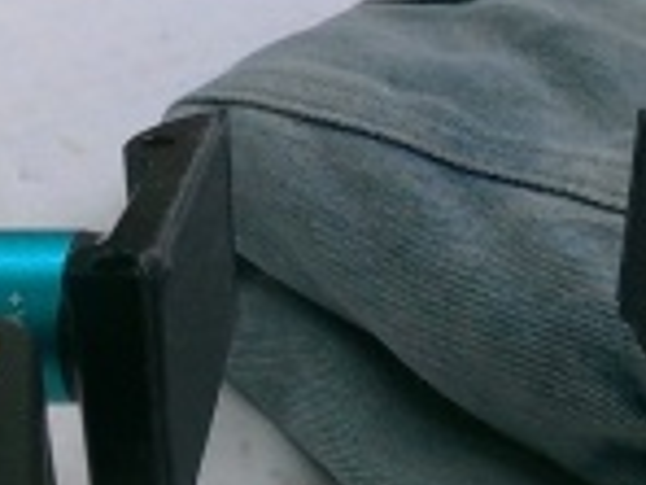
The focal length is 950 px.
**Question:** Using depth, how far is the spot at column 272, row 198 from the spot at column 368, row 128? I need it in cm. Use a full sentence.
**Answer:** The vector from the spot at column 272, row 198 to the spot at column 368, row 128 has a length of 2.1 centimeters.

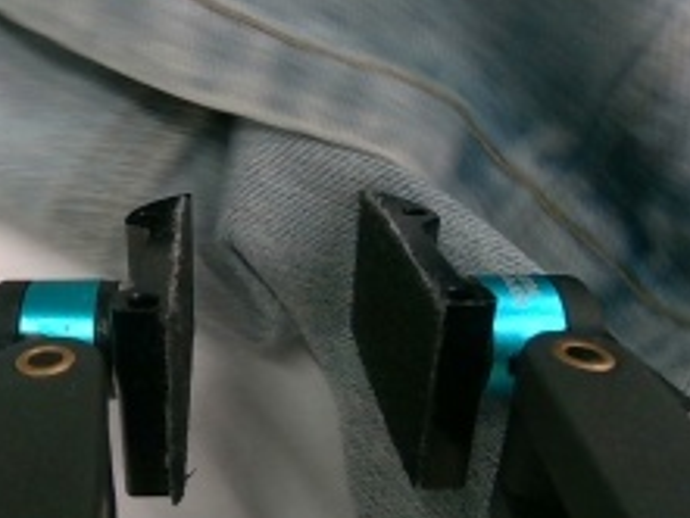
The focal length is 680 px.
**Question:** Using depth, how far is the spot at column 394, row 82 from the spot at column 513, row 32? I need it in cm. Use a full sentence.
**Answer:** The vector from the spot at column 394, row 82 to the spot at column 513, row 32 has a length of 2.8 centimeters.

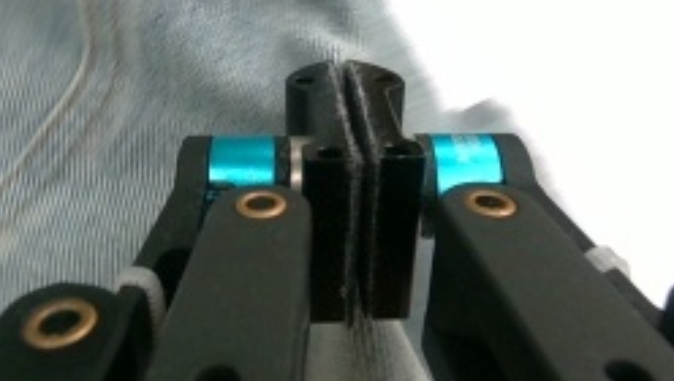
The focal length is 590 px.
**Question:** Using depth, how far is the spot at column 452, row 355 from the spot at column 259, row 311? I need it in cm. Use a full sentence.
**Answer:** The vector from the spot at column 452, row 355 to the spot at column 259, row 311 has a length of 3.2 centimeters.

